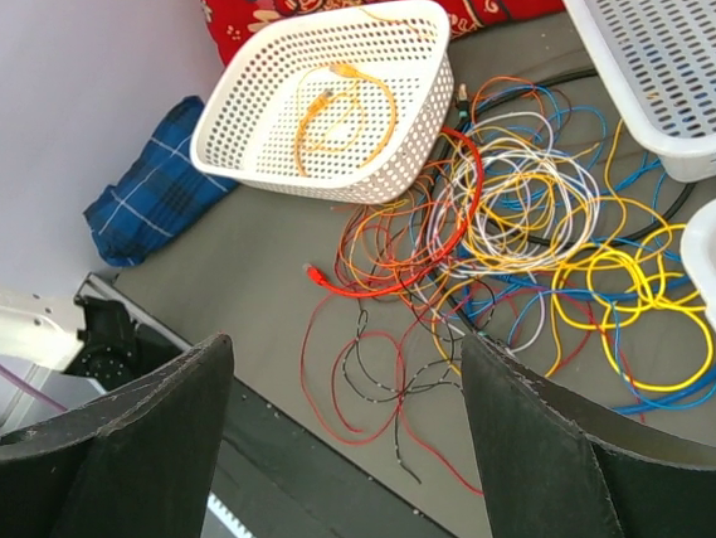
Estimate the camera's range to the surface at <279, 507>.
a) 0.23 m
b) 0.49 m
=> b) 0.49 m
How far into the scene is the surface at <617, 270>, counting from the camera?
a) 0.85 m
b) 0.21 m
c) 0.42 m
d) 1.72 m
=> c) 0.42 m
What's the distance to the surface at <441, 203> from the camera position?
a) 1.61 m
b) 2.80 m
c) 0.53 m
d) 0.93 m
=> c) 0.53 m
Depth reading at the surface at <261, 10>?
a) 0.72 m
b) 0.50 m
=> a) 0.72 m
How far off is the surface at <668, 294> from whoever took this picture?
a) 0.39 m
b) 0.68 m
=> a) 0.39 m
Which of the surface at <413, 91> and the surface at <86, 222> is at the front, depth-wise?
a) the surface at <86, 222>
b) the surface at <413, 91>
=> b) the surface at <413, 91>
